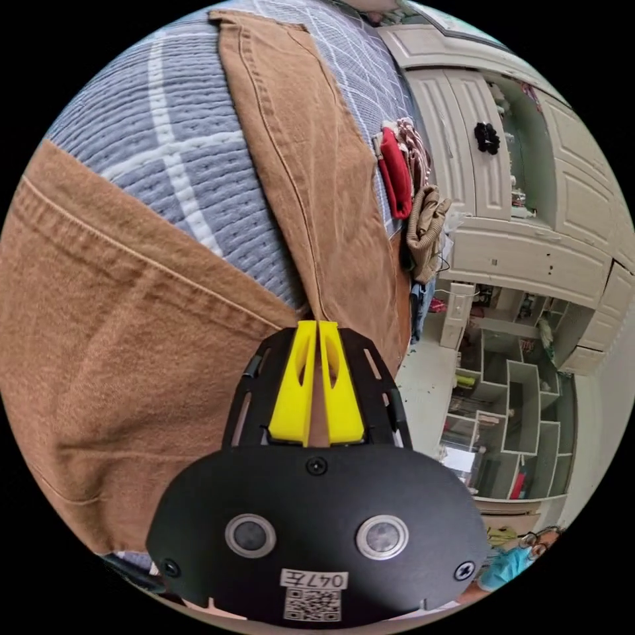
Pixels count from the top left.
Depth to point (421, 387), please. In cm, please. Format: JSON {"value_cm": 330.9}
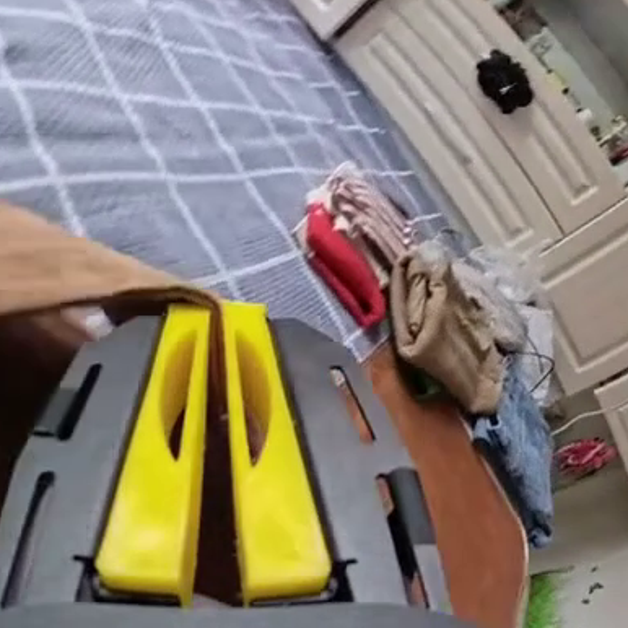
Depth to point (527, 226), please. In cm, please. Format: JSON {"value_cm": 310.4}
